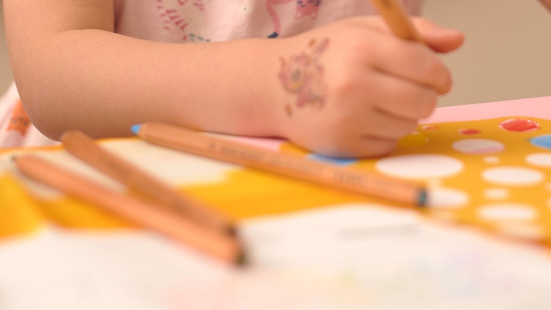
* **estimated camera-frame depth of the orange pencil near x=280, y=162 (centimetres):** 44
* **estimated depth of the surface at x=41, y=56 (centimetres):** 61
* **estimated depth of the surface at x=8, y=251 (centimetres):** 37
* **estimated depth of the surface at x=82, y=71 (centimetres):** 58
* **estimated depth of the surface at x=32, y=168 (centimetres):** 43
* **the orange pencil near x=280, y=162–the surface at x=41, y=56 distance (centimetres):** 24
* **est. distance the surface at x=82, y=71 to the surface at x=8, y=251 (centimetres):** 23
